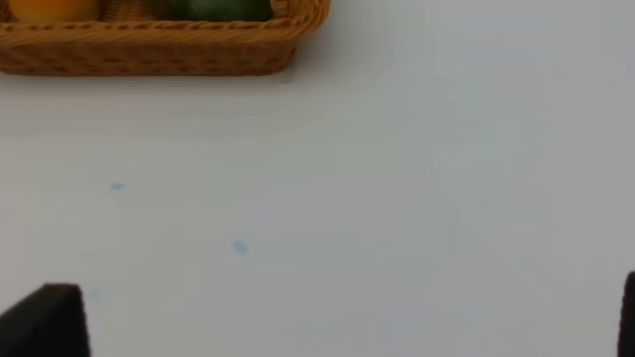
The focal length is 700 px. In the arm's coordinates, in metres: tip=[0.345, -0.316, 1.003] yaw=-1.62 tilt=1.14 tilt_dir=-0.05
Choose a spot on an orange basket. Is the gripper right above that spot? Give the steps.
Orange basket: pixel (137, 47)
Spot straight below the gripper: below the image
Error right in the image ≈ -0.132 m
Error up in the image ≈ 0.337 m
Image right, in the arm's axes = (cos(yaw), sin(yaw)) = (cos(-1.62), sin(-1.62)) = (-0.049, -0.999)
Image up, in the arm's axes = (-sin(yaw), cos(yaw)) = (0.999, -0.049)
Move = error right × image right + error up × image up = -0.132 × (-0.049, -0.999) + 0.337 × (0.999, -0.049) = (0.343, 0.115) m
Goal = tip + move = (0.345, -0.316) + (0.343, 0.115) = (0.688, -0.201) m
Length of the move = √(0.343² + 0.115²) = 0.362 m
Lined up (within 0.02 m)? 0.362 ≥ 0.02, so no
